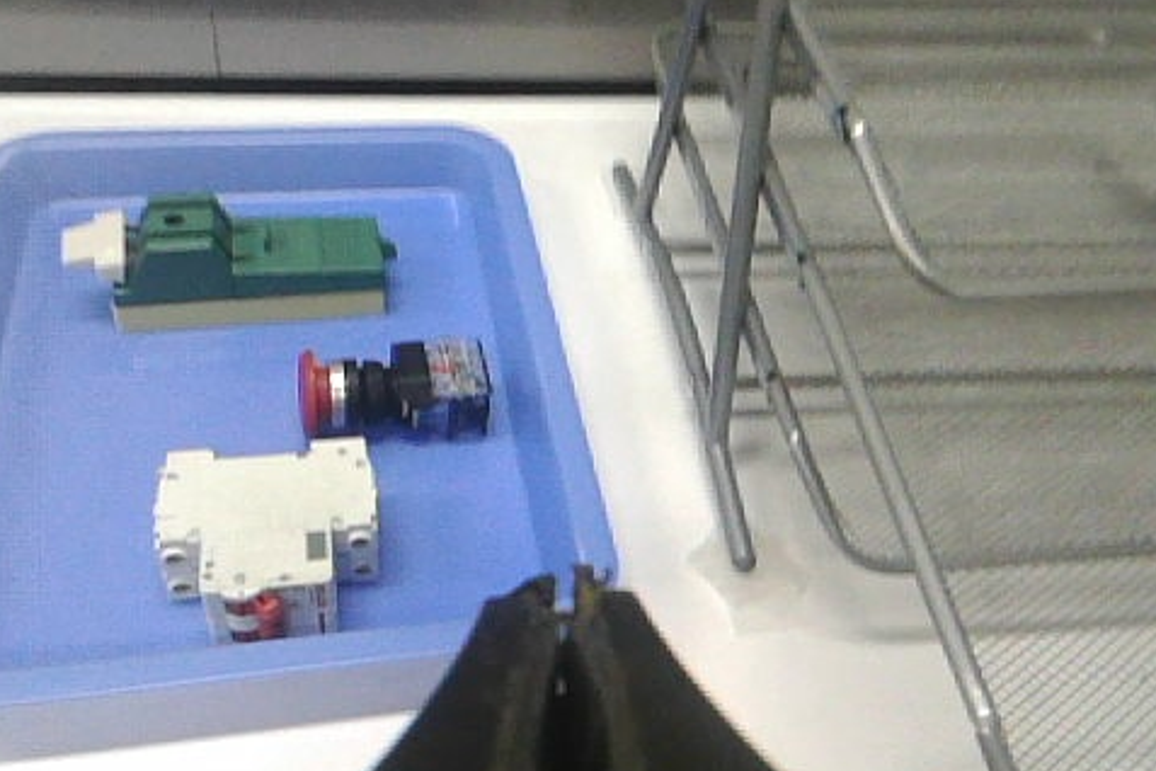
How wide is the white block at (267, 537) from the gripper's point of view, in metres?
0.08 metres
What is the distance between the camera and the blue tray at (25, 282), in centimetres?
54 centimetres
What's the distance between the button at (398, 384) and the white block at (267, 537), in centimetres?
9 centimetres
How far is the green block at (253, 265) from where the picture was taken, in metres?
0.52 metres
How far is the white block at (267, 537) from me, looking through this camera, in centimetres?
41 centimetres
